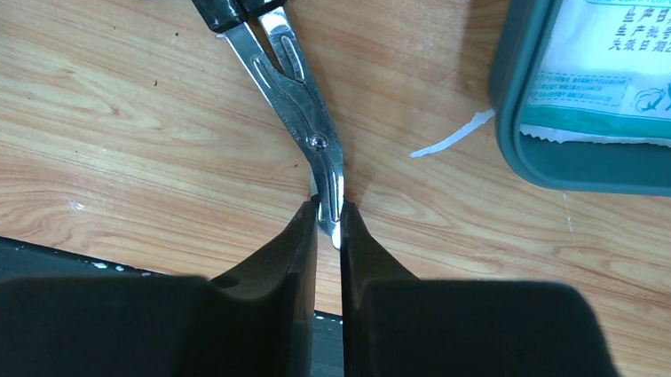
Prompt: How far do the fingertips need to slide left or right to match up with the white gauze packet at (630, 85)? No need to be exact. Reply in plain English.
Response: 90 millimetres right, roughly.

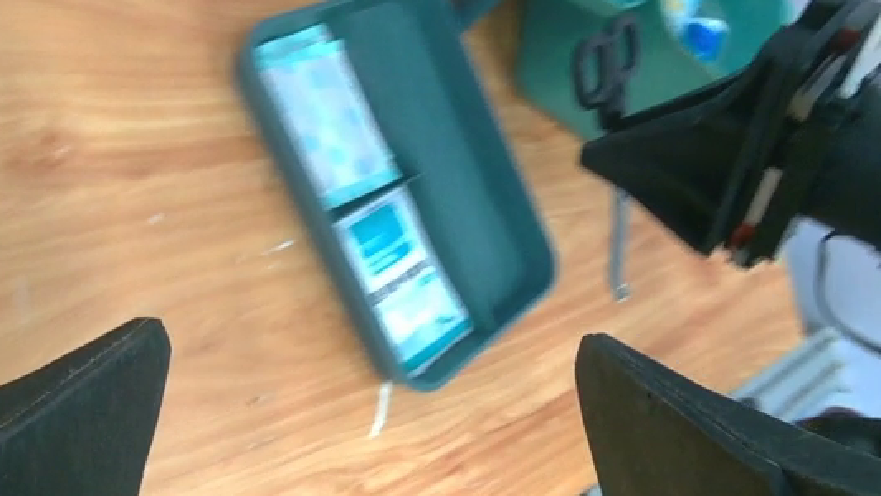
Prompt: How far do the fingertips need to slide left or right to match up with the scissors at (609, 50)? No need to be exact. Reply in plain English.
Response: 104 millimetres right, roughly.

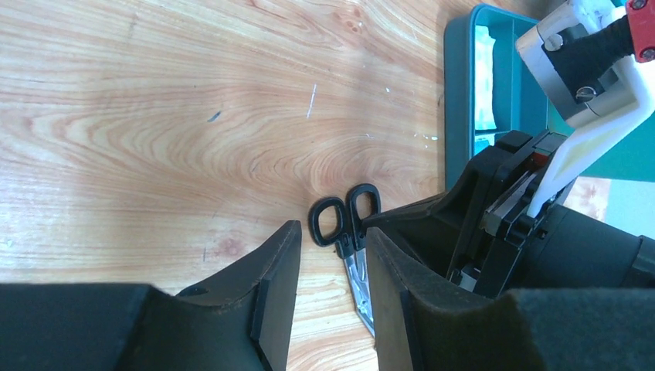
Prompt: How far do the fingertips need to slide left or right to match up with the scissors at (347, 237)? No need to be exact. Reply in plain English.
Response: 10 millimetres right, roughly.

